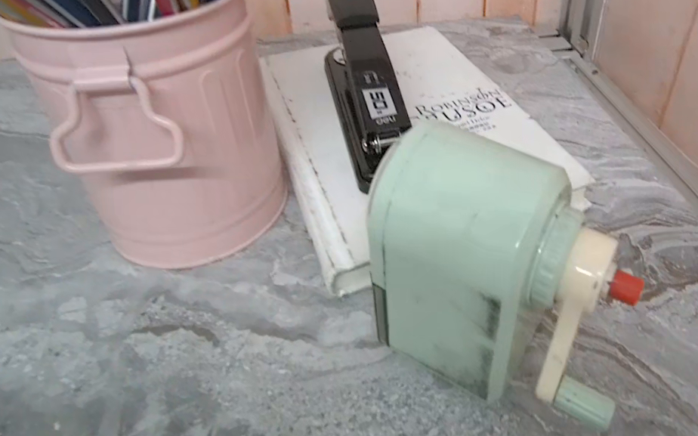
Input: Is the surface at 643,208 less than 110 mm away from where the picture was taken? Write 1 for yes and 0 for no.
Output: 0
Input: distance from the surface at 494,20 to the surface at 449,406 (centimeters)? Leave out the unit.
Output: 37
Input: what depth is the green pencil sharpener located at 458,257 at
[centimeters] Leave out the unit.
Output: 16
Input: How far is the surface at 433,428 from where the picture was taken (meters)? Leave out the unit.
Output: 0.20
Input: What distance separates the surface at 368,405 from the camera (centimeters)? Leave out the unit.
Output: 21
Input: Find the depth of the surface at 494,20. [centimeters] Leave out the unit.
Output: 47
